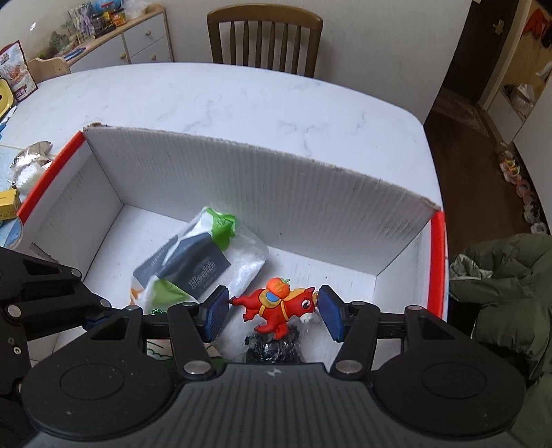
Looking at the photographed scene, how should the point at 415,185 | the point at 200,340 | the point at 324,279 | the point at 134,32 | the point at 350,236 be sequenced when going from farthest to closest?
1. the point at 134,32
2. the point at 415,185
3. the point at 324,279
4. the point at 350,236
5. the point at 200,340

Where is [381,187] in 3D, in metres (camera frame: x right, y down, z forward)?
(0.061, -0.024, 0.136)

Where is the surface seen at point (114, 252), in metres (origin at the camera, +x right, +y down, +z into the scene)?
(-0.160, 0.022, 0.223)

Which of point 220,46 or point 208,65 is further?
point 220,46

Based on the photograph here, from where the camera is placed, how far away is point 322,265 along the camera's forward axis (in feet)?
0.730

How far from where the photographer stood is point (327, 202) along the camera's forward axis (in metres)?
0.162

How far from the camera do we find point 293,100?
1.166ft

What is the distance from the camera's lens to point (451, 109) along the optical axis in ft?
5.798

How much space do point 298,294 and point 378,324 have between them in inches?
2.65

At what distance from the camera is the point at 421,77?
821 mm

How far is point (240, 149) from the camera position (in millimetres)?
148

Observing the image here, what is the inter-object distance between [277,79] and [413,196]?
1.176 ft

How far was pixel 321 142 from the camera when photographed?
30.9 cm

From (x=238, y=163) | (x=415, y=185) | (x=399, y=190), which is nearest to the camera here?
(x=399, y=190)

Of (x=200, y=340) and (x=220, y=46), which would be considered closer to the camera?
(x=200, y=340)

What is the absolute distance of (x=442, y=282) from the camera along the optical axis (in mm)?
107

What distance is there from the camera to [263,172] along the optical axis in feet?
0.519

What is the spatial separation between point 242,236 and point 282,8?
0.941 m

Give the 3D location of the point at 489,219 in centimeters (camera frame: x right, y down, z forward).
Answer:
(132.9, -6.6, 118.2)

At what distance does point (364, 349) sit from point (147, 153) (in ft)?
0.612

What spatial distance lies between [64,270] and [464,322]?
69.8 cm

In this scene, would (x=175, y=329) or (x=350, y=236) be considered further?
(x=350, y=236)

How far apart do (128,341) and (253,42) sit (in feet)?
3.675
